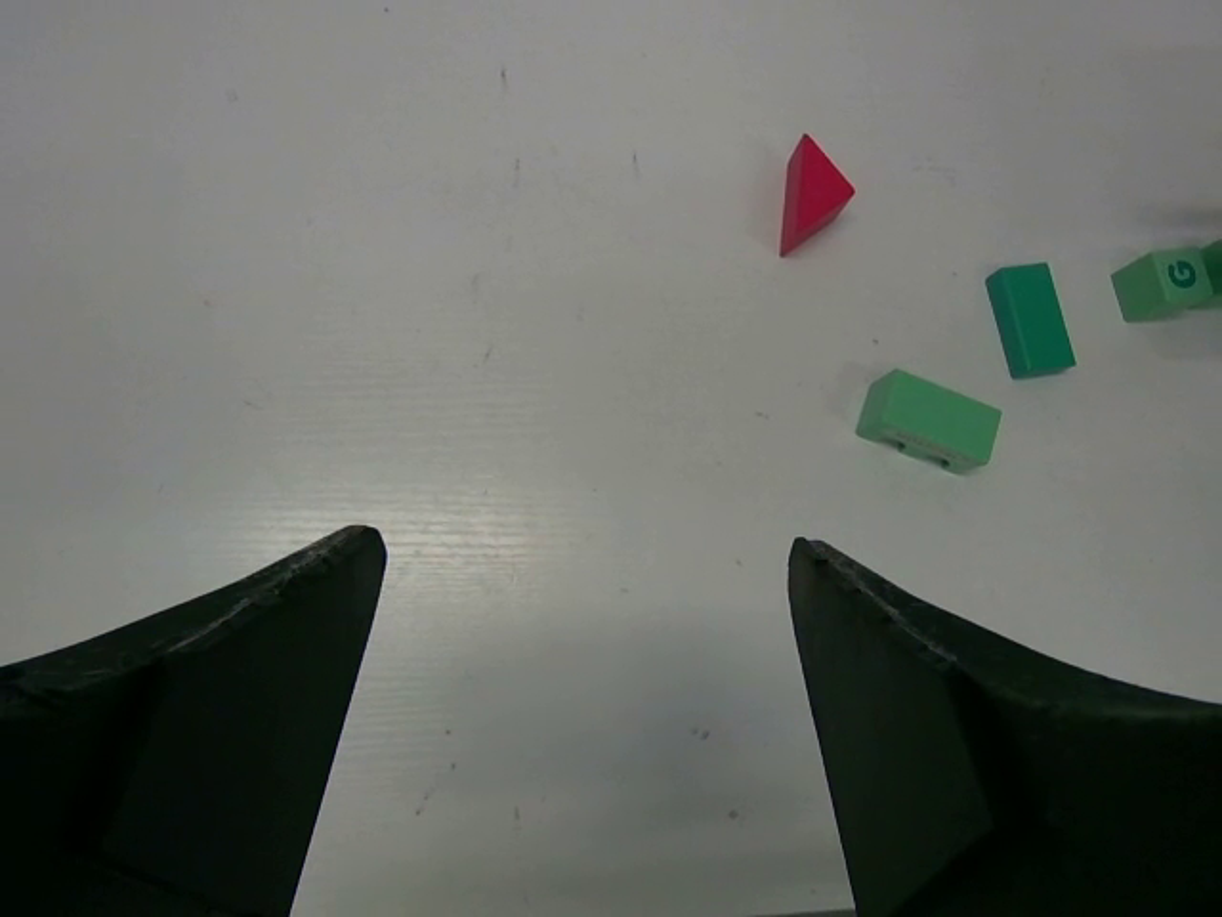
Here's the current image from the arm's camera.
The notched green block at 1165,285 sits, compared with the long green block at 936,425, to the right in the photo.
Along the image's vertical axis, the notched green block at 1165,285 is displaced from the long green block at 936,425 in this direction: up.
